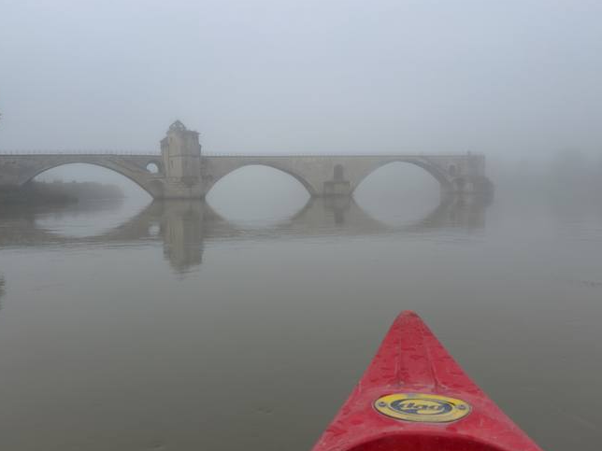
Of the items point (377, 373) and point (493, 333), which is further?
point (493, 333)

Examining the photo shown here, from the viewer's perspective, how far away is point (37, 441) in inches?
135

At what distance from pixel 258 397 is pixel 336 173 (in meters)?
49.9

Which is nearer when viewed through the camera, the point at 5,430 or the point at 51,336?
the point at 5,430

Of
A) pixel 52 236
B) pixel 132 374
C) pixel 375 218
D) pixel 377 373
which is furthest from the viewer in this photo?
pixel 375 218

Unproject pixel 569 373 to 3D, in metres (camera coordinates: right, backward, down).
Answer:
(2.50, -4.52, 1.38)

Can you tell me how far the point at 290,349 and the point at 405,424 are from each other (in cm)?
268

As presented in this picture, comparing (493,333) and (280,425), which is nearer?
(280,425)

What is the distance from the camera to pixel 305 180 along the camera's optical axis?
171 ft

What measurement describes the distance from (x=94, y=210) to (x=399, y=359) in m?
34.0

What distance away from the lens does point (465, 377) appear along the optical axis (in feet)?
10.8

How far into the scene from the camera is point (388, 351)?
142 inches

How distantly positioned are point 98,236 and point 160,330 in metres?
11.5

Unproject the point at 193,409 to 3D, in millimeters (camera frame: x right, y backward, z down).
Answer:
(-854, -3852, 1470)

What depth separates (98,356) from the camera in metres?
5.07

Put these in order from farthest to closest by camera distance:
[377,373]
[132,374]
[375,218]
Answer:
[375,218] → [132,374] → [377,373]

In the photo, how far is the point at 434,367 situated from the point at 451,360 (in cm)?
19

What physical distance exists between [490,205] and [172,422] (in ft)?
114

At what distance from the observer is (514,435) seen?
251 cm

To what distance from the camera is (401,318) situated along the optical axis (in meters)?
4.03

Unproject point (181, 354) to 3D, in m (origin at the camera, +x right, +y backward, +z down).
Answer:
(-1.25, -5.08, 1.36)

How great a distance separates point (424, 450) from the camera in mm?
2504

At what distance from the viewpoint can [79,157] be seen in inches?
1685
